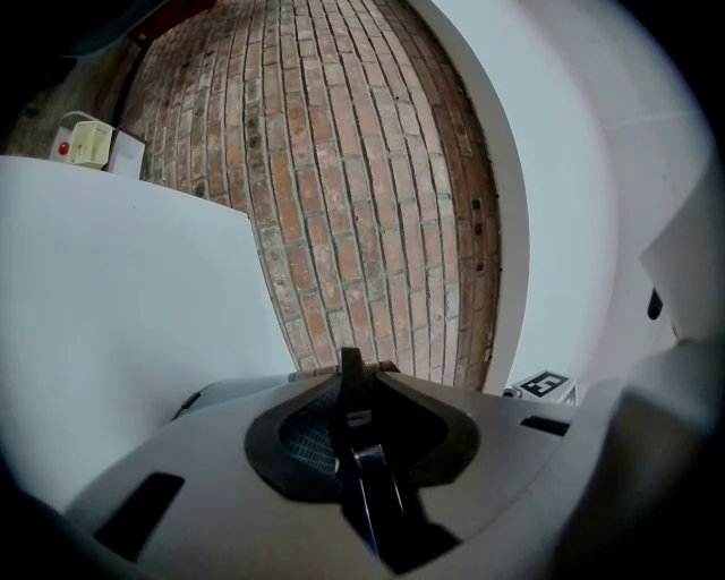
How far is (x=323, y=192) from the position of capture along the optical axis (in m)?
0.368

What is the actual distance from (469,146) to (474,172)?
0.288 feet

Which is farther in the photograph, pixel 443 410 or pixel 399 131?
pixel 399 131

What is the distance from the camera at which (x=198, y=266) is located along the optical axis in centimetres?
18.7

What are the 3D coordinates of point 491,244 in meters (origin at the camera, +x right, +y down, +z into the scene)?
(0.423, -0.141, 0.453)

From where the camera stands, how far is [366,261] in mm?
419

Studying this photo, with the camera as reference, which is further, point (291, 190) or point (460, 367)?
point (460, 367)

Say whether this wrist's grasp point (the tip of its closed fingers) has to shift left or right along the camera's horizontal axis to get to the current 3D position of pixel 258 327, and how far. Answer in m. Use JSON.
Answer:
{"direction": "left", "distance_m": 0.214}

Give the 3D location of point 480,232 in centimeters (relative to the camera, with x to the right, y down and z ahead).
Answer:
(37.4, -17.0, 44.1)

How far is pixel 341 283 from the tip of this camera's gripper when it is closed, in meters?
0.324

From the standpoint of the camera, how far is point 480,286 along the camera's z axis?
48.2 centimetres

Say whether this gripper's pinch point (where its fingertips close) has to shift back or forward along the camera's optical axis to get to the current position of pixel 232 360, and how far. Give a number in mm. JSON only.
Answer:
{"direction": "forward", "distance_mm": 109}

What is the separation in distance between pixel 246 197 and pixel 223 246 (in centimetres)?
17.8

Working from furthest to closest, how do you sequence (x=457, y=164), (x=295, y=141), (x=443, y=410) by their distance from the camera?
(x=457, y=164) > (x=295, y=141) > (x=443, y=410)

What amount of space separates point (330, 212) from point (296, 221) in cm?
8.3

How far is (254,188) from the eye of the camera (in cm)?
34.2

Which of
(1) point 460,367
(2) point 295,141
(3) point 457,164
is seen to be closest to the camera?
(2) point 295,141

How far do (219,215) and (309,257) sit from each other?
0.212 metres

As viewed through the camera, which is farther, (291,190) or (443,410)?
(291,190)

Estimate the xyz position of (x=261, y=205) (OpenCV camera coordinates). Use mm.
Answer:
(-229, -198, 354)

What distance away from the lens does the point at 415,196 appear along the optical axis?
39.8 cm

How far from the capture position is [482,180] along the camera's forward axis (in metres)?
0.404

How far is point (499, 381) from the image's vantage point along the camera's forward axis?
0.476 m

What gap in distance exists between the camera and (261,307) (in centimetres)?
35.2

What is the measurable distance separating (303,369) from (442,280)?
0.484 metres

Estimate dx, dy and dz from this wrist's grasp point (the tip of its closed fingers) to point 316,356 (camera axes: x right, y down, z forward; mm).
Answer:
(-124, 140, 353)

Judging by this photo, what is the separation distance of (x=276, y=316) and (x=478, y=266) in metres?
0.604
